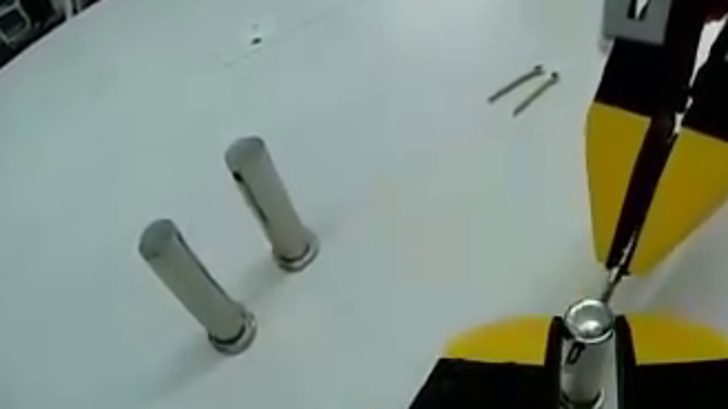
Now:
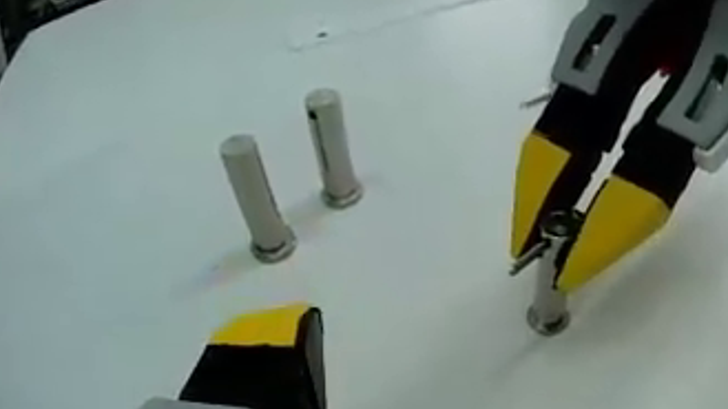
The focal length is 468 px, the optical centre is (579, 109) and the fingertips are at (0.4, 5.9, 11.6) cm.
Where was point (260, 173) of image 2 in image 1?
[188, 257]
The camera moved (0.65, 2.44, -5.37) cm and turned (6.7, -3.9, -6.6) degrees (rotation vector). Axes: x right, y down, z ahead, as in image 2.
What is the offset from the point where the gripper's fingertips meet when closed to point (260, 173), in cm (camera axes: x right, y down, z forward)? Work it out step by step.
Same point in image 1: (188, 257)
Lens distortion: too large to triangulate
Depth by eye ≈ 17.9 cm
Right of the camera ≈ -14.8 cm
Down from the camera ≈ 3.0 cm
Offset = (right, down, depth) - fingertips = (-14.8, 3.0, 17.9) - (0.4, 5.9, 11.6) = (-15.2, -2.9, 6.3) cm
Would closing now pinch that exact spot? no
